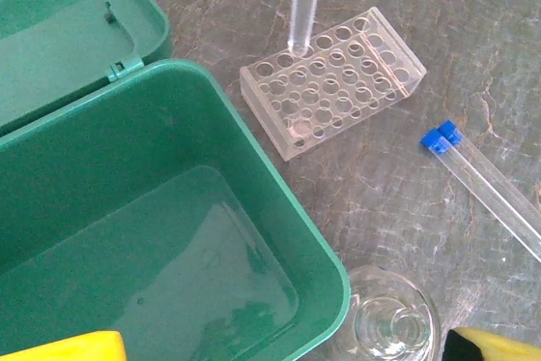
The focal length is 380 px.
Query: If this photo were rotated 90 degrees clockwise, would the perforated rack at (357, 69) end up nearer the bottom or top?
A: top
B: bottom
Result: B: bottom
Query: If the gripper is at the image centre, which way, left or right, must it move in the image to reach the test tube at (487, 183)?
A: right
B: left
Result: A: right
